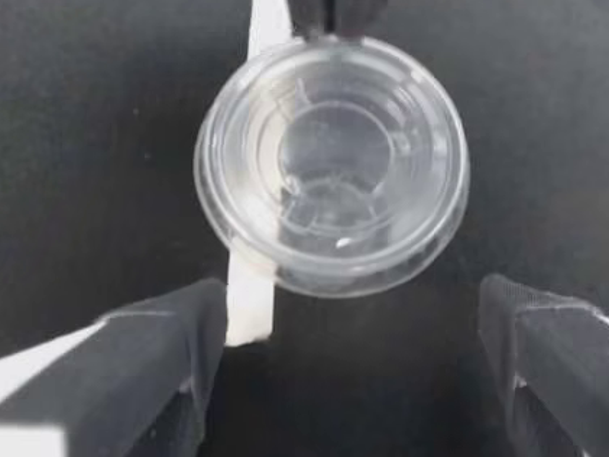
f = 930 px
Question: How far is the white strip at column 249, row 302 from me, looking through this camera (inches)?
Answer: 6.9 inches

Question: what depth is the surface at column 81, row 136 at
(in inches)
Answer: 7.4 inches

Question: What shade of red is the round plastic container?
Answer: It is transparent, not red.

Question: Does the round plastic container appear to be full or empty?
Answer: It appears empty.

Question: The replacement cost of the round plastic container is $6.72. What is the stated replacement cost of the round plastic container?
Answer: The stated replacement cost is $6.72.

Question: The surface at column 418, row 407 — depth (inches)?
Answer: 6.7 inches

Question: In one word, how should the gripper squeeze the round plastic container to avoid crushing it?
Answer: Gently

